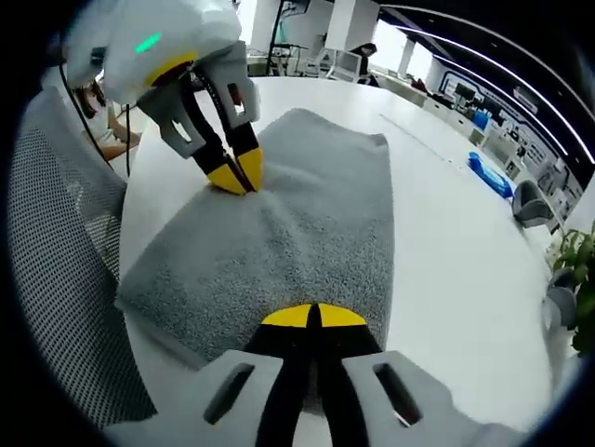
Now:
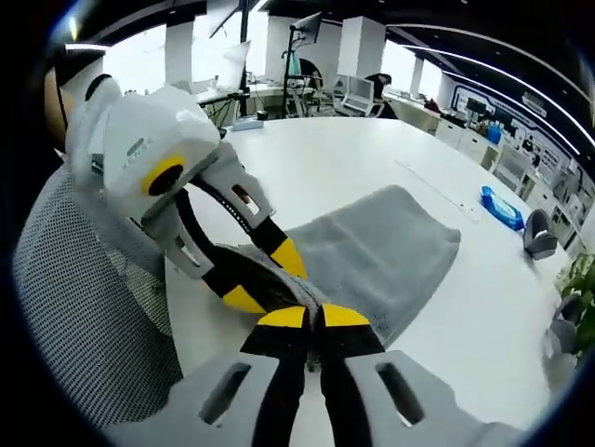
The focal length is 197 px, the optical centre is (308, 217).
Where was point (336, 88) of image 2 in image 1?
[322, 61]
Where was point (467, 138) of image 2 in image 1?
[453, 118]
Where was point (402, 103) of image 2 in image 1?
[388, 80]
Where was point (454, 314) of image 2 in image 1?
[456, 257]
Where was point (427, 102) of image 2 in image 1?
[414, 82]
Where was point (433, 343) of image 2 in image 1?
[440, 287]
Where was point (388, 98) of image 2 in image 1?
[374, 74]
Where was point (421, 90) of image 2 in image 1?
[409, 71]
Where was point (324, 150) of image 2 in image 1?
[307, 100]
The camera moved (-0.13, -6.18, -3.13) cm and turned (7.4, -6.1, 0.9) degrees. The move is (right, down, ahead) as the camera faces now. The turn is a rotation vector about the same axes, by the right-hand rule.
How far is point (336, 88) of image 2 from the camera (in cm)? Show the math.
Match in image 1: (322, 61)
Lens distortion: too large to triangulate
Depth by eye ≈ 309.3 cm
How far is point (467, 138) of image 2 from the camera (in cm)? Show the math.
Match in image 1: (453, 118)
Lens distortion: too large to triangulate
Depth by eye ≈ 175.2 cm
